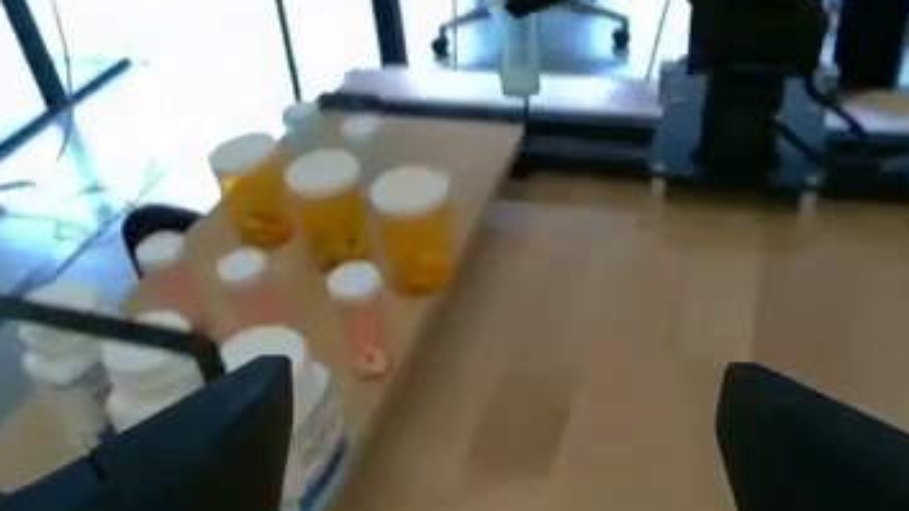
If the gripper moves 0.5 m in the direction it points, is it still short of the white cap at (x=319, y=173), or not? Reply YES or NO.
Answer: NO
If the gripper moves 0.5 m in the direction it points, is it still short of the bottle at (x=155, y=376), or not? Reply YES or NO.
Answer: NO
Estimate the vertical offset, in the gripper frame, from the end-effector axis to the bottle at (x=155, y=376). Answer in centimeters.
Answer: down 11.3 cm
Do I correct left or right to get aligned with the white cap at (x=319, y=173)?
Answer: left
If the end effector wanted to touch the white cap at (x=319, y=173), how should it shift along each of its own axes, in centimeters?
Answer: left 8.0 cm / down 6.7 cm / forward 38.9 cm
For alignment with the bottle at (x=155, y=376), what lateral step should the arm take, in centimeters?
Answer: left 13.0 cm
